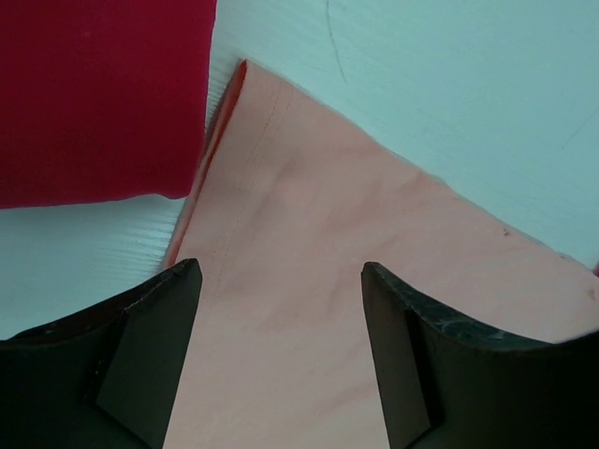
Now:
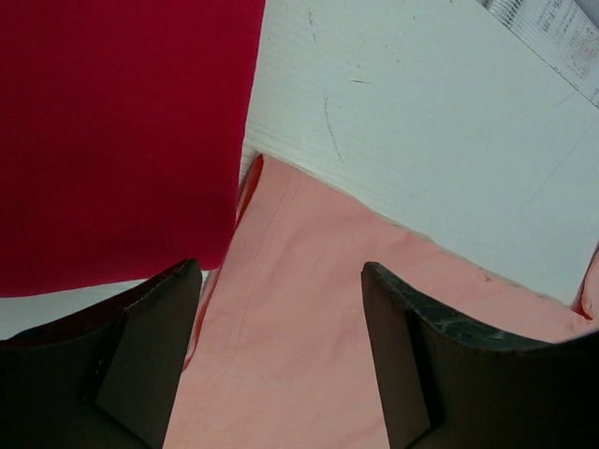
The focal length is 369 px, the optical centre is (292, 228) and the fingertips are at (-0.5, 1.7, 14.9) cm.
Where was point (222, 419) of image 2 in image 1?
[201, 371]
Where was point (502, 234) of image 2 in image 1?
[527, 183]
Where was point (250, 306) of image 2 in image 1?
[231, 247]
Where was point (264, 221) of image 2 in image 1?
[247, 146]
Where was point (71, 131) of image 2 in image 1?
out of view
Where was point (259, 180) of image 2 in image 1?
[240, 94]
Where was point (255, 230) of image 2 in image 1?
[238, 157]
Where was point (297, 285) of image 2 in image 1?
[287, 227]
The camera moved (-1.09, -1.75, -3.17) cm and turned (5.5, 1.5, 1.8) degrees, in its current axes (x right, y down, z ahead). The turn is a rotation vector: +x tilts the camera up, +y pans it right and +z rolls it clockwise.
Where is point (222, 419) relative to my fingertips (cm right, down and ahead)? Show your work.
In image 1: (201, 371)
Lens distortion: small
Without the rotation = (201, 371) rotated by (-5.5, -1.5, -1.8) degrees = (192, 418)
Disparity in x = 192 - 222 = -30 px
Pixels from centre = 192 - 292 = -100 px
Depth = (focal length * move right - pixels from centre * move ahead) / disparity = (369 * (-1.09) - (-100) * (-3.17)) / (-30) = (-402.21 - 317) / (-30) = -719.21 / (-30) = 24.0 cm
Right of the camera ~ -4.6 cm
Down from the camera ~ 12.6 cm
Offset = (right, down, depth) - fingertips = (-4.6, 12.6, 24.0) - (-0.5, 1.7, 14.9) = (-4.1, 10.9, 9.1) cm
Would the fingertips close on that exact spot? no
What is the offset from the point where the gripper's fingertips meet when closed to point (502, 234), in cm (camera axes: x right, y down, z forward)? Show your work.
In image 1: (527, 183)
Lens distortion: small
Without the rotation = (527, 183) rotated by (-5.5, -1.5, -1.8) degrees = (511, 212)
Disparity in y = 212 - 234 = -22 px
Pixels from centre = 212 - 228 = -16 px
Depth = (focal length * move down - pixels from centre * move ahead) / disparity = (369 * (-1.75) - (-16) * (-3.17)) / (-22) = (-645.75 - 50.72) / (-22) = -696.47 / (-22) = 31.7 cm
Right of the camera ~ 18.2 cm
Down from the camera ~ 0.5 cm
Offset = (right, down, depth) - fingertips = (18.2, 0.5, 31.7) - (-0.5, 1.7, 14.9) = (18.7, -1.2, 16.8) cm
Would the fingertips close on that exact spot? no
